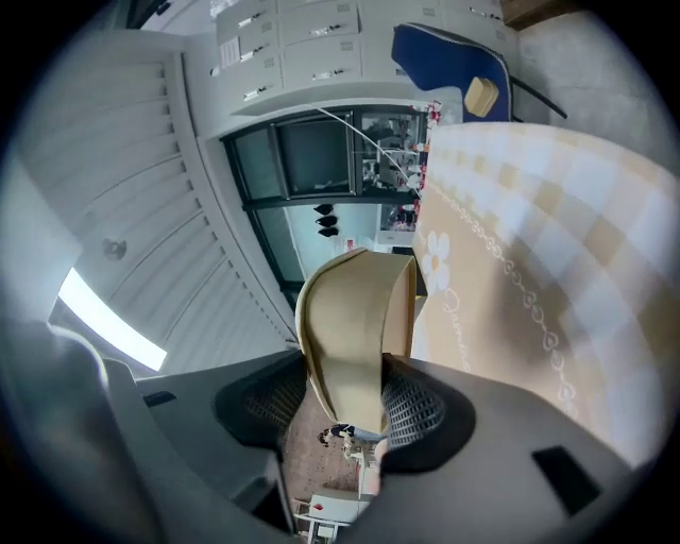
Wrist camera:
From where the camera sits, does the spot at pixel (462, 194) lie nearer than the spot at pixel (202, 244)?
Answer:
yes
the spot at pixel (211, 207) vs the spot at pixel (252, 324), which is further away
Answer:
The spot at pixel (252, 324) is the more distant one.
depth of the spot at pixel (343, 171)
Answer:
It's about 2.03 meters away.
